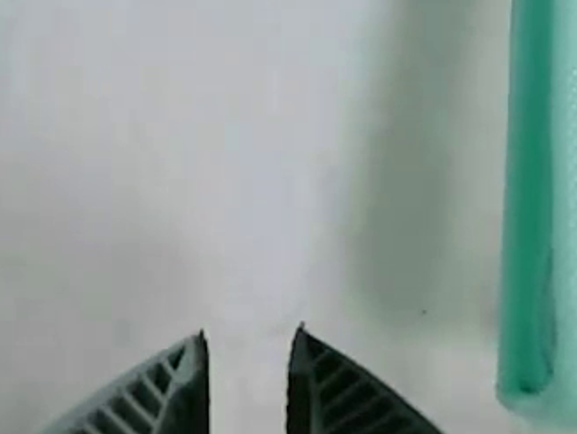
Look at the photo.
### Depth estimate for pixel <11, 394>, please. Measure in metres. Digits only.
0.175

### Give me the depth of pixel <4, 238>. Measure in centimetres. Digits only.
18.2

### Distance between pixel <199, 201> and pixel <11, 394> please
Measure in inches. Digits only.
2.4

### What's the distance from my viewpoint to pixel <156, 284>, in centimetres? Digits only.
18.3

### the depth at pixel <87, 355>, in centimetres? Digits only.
17.8

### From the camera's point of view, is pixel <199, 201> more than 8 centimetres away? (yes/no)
yes

